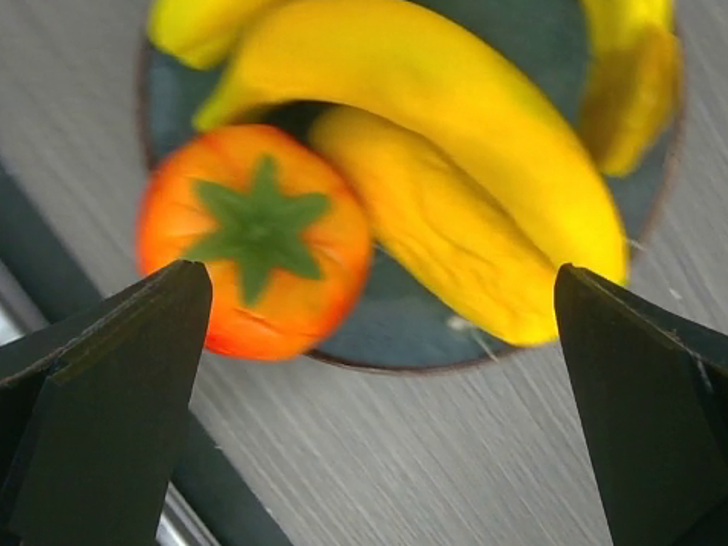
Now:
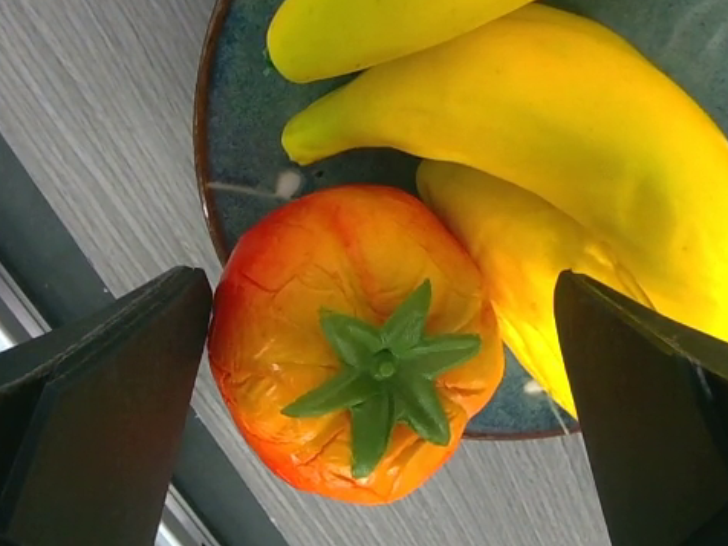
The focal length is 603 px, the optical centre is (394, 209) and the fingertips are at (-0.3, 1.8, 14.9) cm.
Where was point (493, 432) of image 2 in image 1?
[427, 365]
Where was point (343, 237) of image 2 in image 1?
[212, 147]
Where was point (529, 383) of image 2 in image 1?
[452, 318]
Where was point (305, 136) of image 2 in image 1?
[210, 113]
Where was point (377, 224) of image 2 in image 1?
[234, 135]
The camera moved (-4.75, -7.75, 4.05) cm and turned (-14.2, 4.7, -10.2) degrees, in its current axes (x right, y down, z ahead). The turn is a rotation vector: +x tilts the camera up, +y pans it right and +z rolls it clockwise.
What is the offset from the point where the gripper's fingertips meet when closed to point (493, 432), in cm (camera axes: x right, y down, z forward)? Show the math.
In image 1: (427, 365)
Lens distortion: small
With the camera's turn undone = (427, 365) rotated by (14.2, -4.7, 10.2) degrees = (363, 212)
Disparity in y = 212 - 432 = -220 px
Pixels from centre = 212 - 209 = 3 px
Depth = (focal length * move down - pixels from centre * move ahead) / disparity = (603 * (-7.75) - 3 * 4.05) / (-220) = (-4673.25 - 12.15) / (-220) = -4685.4 / (-220) = 21.3 cm
Right of the camera = (x - centre x) * depth / focal length = (493 - 394) * 21.3 / 603 = 3.5 cm
Down from the camera = (y - centre y) * depth / focal length = (432 - 209) * 21.3 / 603 = 7.9 cm
From the fingertips = (right, down, depth) - fingertips = (3.5, 7.9, 21.3) - (-0.3, 1.8, 14.9) = (3.8, 6.1, 6.4) cm
Is that point where the fingertips would close? no
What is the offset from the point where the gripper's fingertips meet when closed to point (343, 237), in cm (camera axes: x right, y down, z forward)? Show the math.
In image 1: (212, 147)
Lens distortion: small
With the camera's turn undone = (212, 147) rotated by (14.2, -4.7, 10.2) degrees = (172, -55)
Disparity in y = -55 - 237 = -292 px
Pixels from centre = -55 - 209 = -264 px
Depth = (focal length * move down - pixels from centre * move ahead) / disparity = (603 * (-7.75) - (-264) * 4.05) / (-292) = (-4673.25 - (-1069.2)) / (-292) = -3604.05 / (-292) = 12.3 cm
Right of the camera = (x - centre x) * depth / focal length = (343 - 394) * 12.3 / 603 = -1.0 cm
Down from the camera = (y - centre y) * depth / focal length = (237 - 209) * 12.3 / 603 = 0.6 cm
From the fingertips = (right, down, depth) - fingertips = (-1.0, 0.6, 12.3) - (-0.3, 1.8, 14.9) = (-0.7, -1.2, -2.6) cm
Is that point where the fingertips would close? no
